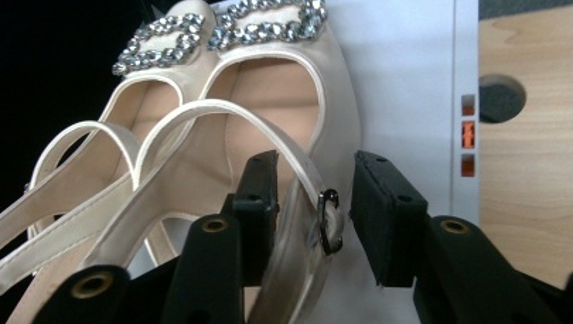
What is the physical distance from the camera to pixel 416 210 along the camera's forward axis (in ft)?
0.24

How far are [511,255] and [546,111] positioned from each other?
12.7 cm

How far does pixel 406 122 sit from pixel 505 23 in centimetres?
24.5

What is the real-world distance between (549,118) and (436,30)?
0.19 meters

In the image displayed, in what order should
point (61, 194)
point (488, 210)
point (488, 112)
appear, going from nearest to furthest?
point (61, 194), point (488, 210), point (488, 112)

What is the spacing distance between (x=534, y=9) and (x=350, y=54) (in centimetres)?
25.1

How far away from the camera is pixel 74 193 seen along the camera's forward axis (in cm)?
16.9

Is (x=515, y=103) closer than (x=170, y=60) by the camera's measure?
No

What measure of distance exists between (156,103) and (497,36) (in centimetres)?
31.6

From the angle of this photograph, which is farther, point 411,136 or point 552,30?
point 552,30

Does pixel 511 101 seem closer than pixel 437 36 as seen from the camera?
No

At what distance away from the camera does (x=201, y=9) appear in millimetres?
183

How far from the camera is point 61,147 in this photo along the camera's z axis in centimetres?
15.3

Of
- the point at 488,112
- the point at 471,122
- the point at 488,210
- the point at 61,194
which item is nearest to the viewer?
the point at 471,122

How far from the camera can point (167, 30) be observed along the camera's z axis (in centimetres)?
17.8

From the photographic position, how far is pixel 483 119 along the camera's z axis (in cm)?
28.3

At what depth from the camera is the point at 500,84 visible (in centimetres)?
28.4

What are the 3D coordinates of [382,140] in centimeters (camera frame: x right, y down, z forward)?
(4.6, -1.0, 14.8)

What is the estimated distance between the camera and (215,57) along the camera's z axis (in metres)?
0.18

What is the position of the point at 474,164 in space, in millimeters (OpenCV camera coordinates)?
(77, 1, 126)

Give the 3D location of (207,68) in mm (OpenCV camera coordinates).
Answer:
(-45, -53, 176)

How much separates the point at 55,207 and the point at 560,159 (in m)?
0.36

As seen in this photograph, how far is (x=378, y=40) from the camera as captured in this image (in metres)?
0.16
